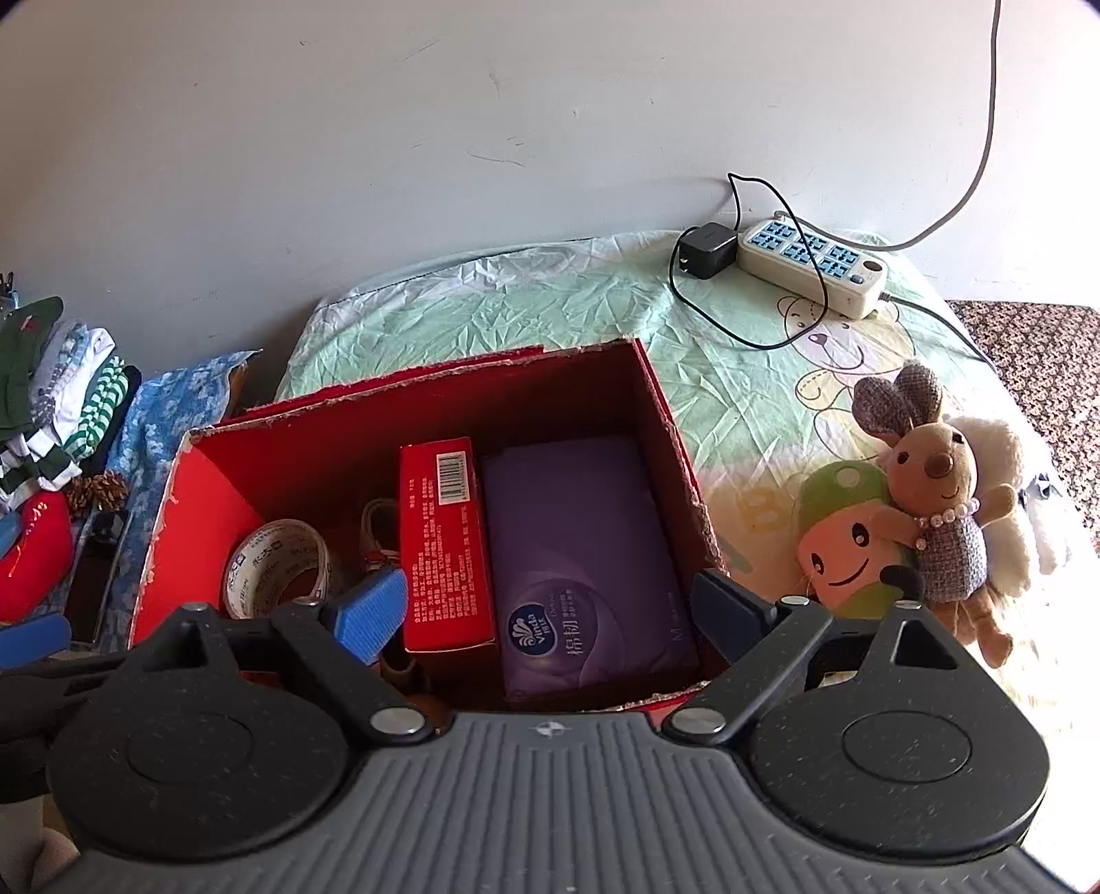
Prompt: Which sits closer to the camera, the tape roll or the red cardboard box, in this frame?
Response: the red cardboard box

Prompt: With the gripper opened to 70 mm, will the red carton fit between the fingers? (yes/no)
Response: yes

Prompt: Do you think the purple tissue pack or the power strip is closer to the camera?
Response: the purple tissue pack

